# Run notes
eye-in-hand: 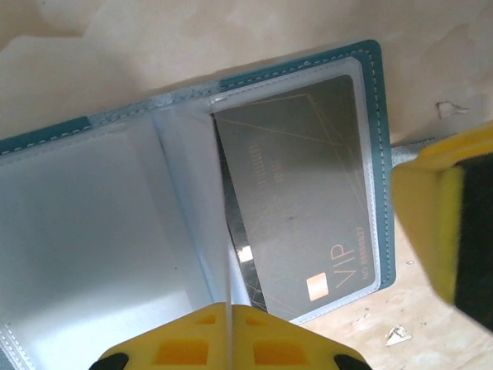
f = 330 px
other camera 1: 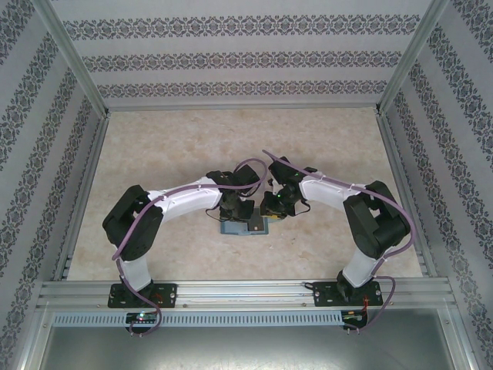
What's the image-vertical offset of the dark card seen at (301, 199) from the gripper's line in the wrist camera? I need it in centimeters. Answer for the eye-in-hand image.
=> 1.8 centimetres up
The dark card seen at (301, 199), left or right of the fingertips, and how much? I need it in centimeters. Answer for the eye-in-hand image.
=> 2.7 centimetres right
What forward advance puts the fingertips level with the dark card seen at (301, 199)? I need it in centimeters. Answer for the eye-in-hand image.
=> around 4.3 centimetres
